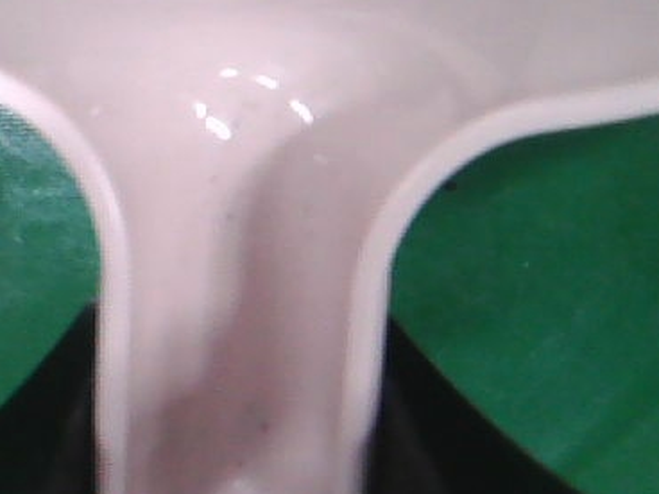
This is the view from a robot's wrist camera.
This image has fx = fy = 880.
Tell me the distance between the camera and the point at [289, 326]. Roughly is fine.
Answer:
Around 132 millimetres.
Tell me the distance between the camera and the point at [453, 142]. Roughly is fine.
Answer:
Around 93 millimetres.
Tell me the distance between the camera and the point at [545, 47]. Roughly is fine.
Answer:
Around 116 millimetres.
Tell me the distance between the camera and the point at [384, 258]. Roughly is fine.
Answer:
Around 95 millimetres.
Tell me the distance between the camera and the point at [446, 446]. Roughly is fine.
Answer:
Around 86 millimetres.
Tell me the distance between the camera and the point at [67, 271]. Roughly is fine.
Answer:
Around 184 millimetres.
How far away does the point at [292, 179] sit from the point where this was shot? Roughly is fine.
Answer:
Around 115 millimetres.
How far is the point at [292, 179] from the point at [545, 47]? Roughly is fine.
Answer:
Around 37 millimetres.
